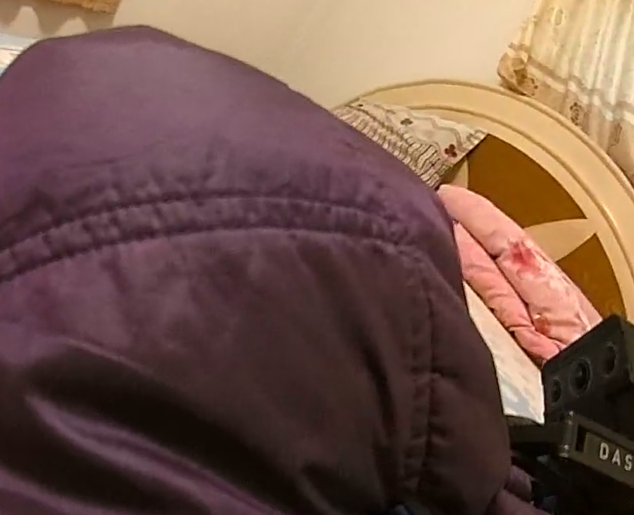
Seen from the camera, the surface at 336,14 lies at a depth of 2.10 m.
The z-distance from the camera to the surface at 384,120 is 1.62 m.
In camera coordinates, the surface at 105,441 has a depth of 0.05 m.
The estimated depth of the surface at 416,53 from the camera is 1.73 m.
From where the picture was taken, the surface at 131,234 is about 0.06 m away.
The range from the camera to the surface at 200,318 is 0.06 m.
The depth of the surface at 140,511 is 0.05 m.
